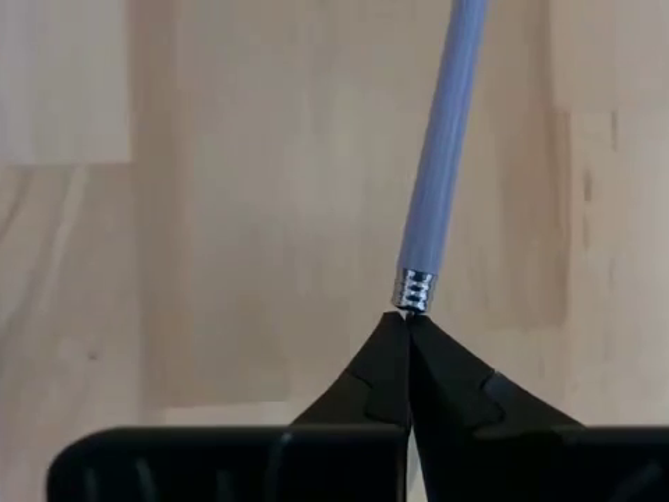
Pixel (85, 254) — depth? 14.8 cm
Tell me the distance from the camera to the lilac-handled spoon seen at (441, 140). 10.3 cm
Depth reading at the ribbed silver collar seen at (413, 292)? 9.8 cm
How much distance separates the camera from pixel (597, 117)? 14.7 cm
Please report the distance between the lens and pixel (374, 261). 14.8 cm
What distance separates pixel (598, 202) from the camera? 14.7 cm
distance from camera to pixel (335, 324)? 14.8 cm
